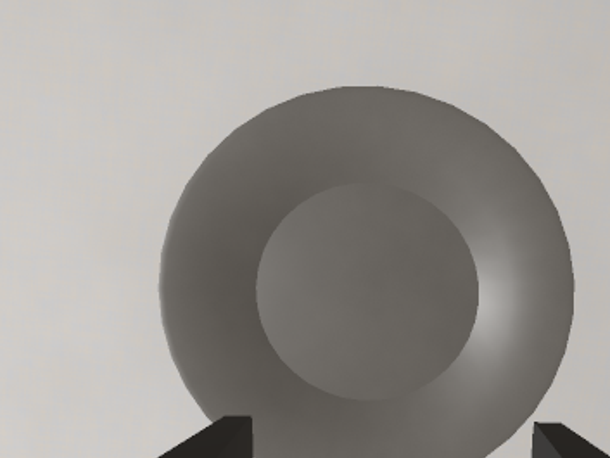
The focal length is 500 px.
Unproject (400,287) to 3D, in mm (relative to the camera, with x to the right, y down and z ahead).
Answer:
(45, 28, 231)

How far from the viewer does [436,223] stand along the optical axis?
0.738 ft

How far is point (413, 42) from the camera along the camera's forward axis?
22.3 cm

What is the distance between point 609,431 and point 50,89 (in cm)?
31.0

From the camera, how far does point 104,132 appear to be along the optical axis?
0.840ft

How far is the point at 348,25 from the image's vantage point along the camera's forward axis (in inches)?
8.99

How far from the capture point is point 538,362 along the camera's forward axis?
21.1cm

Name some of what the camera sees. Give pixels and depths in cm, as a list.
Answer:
- plate (367, 287): 23.5 cm

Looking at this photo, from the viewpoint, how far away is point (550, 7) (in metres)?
0.210

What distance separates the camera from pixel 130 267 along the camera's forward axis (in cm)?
26.1

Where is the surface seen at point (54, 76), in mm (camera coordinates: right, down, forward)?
(-110, -68, 258)

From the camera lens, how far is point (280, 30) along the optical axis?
23.5 centimetres
